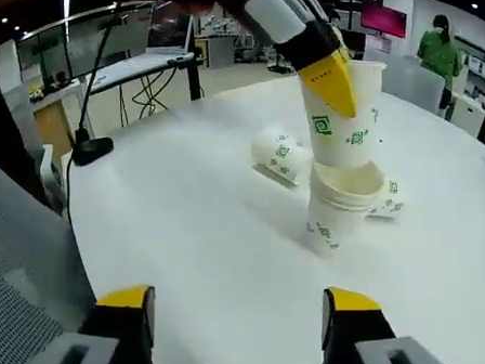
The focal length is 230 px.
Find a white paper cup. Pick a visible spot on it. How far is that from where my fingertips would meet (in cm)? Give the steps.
Where the fingertips would meet: pixel (254, 272), depth ≈ 12.8 cm
White paper cup: pixel (277, 151), depth ≈ 32.5 cm
Ahead = object depth - fingertip depth = 32.5 - 12.8 = 19.7 cm
Right of the fingertips ≈ 4.9 cm
Down from the fingertips ≈ -9.6 cm
Total distance = sqrt(ahead^2 + right^2 + down^2) = sqrt(19.7^2 + 4.9^2 + (-9.6)^2) = 22.5 cm
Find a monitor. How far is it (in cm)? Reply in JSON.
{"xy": [379, 17], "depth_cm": 181.6}
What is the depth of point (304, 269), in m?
0.23
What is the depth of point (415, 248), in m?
0.23
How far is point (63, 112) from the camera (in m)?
1.32
